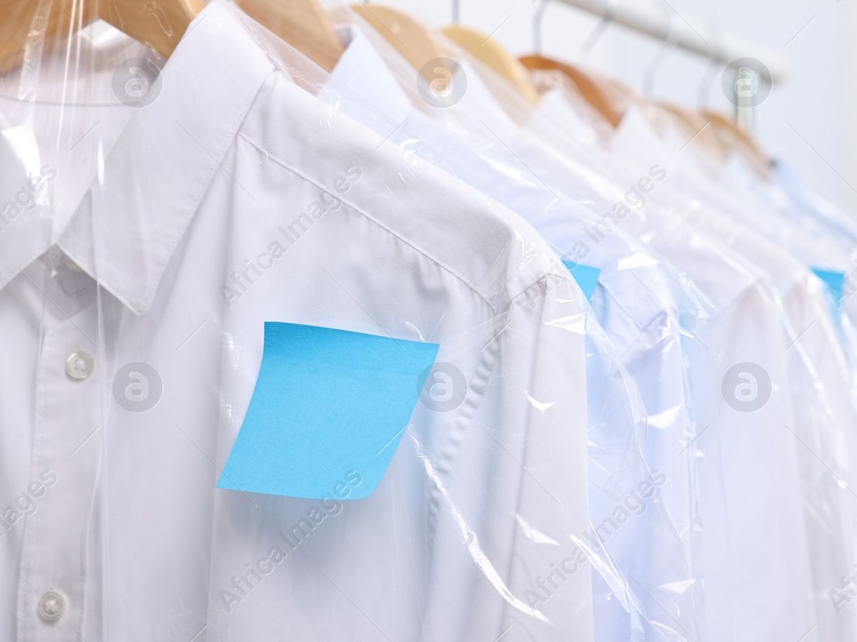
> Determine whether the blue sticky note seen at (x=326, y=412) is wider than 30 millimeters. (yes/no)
yes
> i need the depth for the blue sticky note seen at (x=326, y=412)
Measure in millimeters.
roughly 653 millimeters
